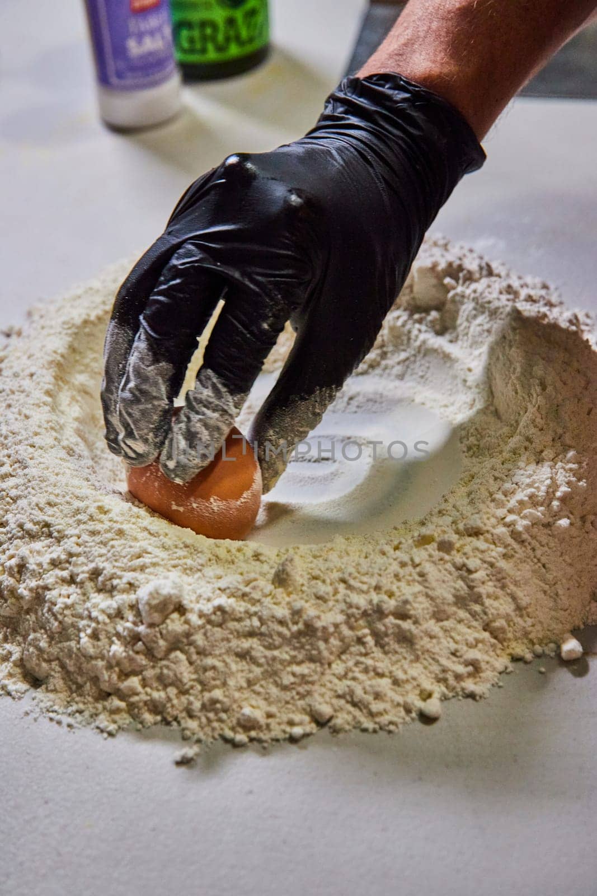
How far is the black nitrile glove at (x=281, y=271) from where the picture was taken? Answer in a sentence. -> The distance between the camera and the black nitrile glove at (x=281, y=271) comes out to 471mm.
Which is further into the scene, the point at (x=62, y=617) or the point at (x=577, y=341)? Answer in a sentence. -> Of the point at (x=62, y=617) and the point at (x=577, y=341), the more distant from the viewpoint is the point at (x=577, y=341).
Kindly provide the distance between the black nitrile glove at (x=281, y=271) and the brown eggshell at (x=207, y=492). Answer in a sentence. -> Going straight from the black nitrile glove at (x=281, y=271) to the brown eggshell at (x=207, y=492) covers 92mm.
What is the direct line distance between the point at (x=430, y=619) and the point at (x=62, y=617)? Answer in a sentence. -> Measured point to point, the point at (x=430, y=619) and the point at (x=62, y=617) are 134mm apart.
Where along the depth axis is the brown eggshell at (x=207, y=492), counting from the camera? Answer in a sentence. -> In camera coordinates, the brown eggshell at (x=207, y=492) has a depth of 498mm.
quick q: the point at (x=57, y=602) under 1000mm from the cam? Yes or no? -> yes
